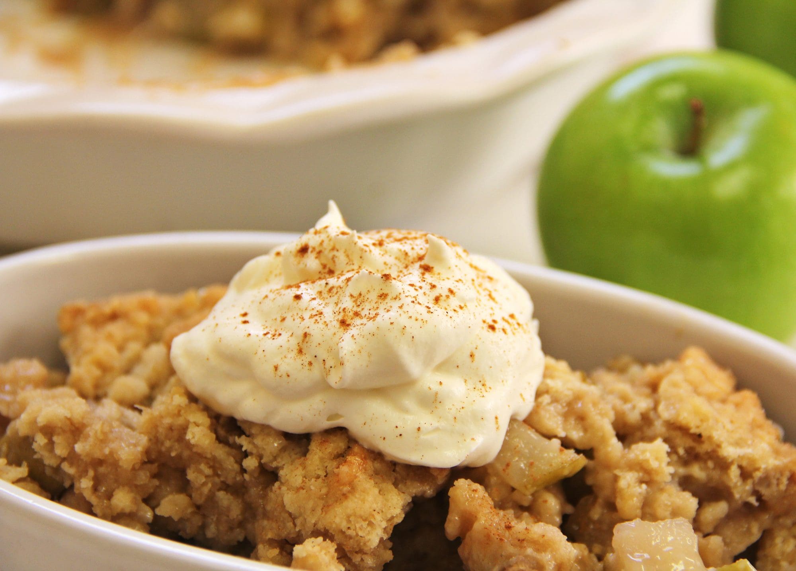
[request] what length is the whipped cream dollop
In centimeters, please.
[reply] around 5.6 cm
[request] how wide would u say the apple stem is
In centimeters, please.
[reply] around 0.3 cm
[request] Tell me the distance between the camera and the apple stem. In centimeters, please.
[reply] around 31.2 cm
